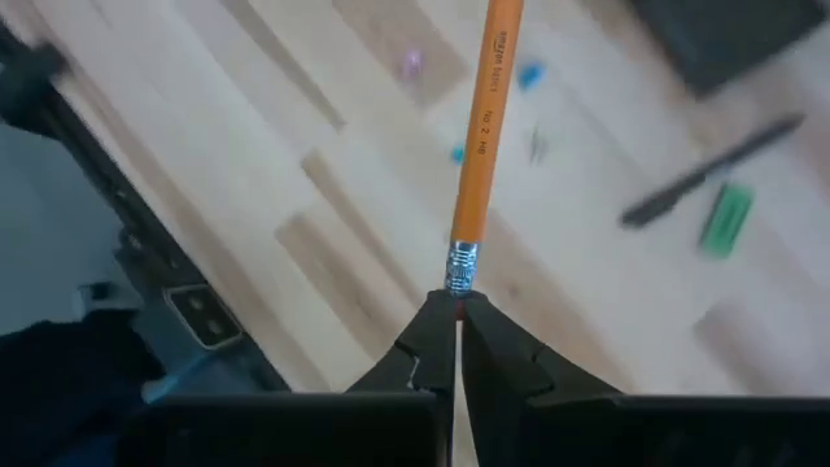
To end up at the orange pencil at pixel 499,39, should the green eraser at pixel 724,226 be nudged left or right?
Left.
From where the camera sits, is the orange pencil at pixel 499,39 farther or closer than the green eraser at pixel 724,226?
Closer.
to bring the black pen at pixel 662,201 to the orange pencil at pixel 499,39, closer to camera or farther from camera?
Closer.
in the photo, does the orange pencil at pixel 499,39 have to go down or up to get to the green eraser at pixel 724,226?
Down.
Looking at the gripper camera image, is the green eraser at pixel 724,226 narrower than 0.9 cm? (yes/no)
No.
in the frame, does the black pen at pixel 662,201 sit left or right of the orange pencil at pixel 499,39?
Right.
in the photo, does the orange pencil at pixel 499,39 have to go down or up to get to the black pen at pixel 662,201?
Down.
